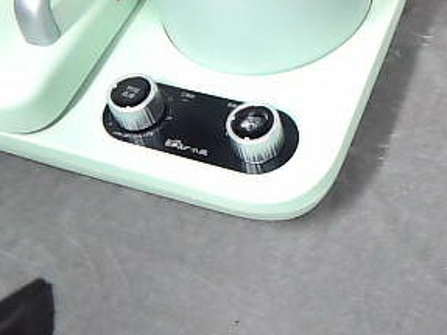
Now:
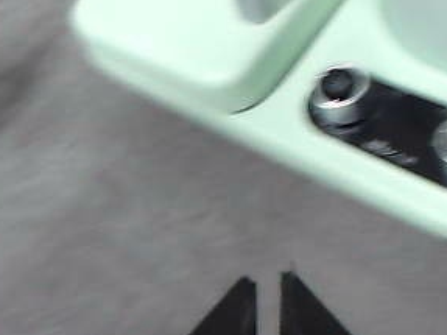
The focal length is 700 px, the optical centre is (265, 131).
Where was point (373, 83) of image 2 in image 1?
[161, 86]
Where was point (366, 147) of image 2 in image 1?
[163, 147]
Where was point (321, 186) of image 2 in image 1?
[130, 195]
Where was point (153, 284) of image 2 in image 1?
out of view
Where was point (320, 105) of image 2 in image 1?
[115, 114]
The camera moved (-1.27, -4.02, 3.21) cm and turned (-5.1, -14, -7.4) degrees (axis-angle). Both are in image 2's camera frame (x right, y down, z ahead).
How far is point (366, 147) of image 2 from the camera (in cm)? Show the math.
Same point in image 1: (163, 147)
Lens distortion: small
Corrected for the turn = (163, 147) rotated by (5.1, 14, 7.4) degrees = (337, 82)
Parallax in y = 82 - 147 = -65 px
Pixels from centre = 82 - 131 = -49 px
Depth = (focal length * move down - pixels from centre * move ahead) / parallax = (700 * (-4.02) - (-49) * 3.21) / (-65) = (-2814 - (-157.29)) / (-65) = -2656.71 / (-65) = 40.9 cm
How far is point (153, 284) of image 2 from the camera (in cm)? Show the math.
Same point in image 1: out of view, so can't triangulate
Estimated depth ~ 46.2 cm
